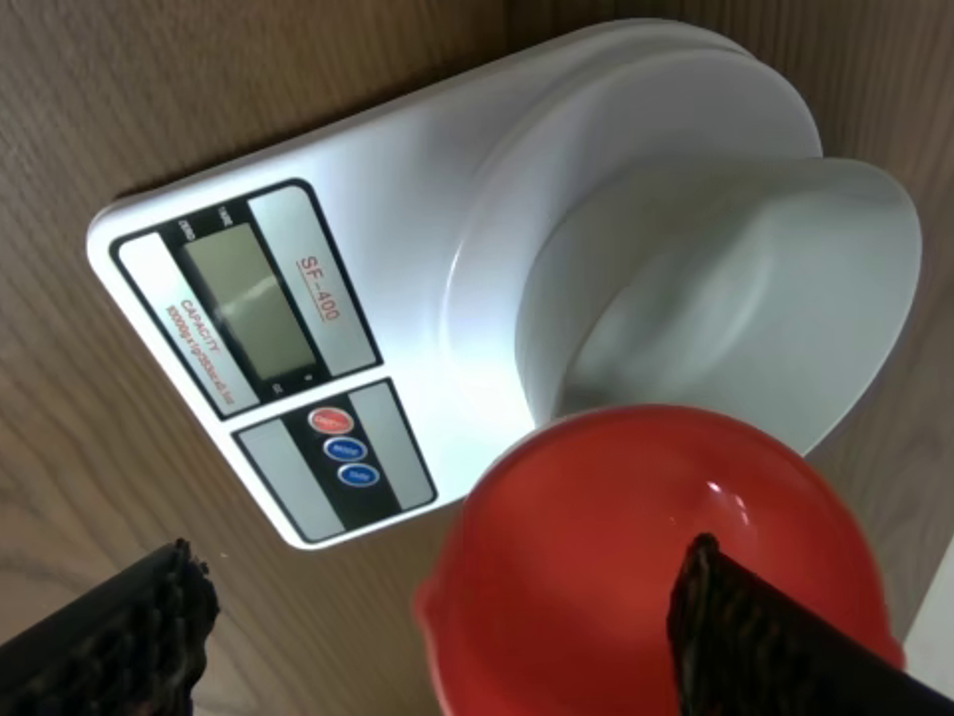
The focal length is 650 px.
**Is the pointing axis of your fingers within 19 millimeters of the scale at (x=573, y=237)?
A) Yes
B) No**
B) No

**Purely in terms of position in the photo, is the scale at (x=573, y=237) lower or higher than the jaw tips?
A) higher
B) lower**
A) higher

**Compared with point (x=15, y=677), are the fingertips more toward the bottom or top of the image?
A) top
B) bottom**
A) top

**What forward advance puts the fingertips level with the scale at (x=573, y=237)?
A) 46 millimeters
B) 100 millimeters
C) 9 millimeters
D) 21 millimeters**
B) 100 millimeters

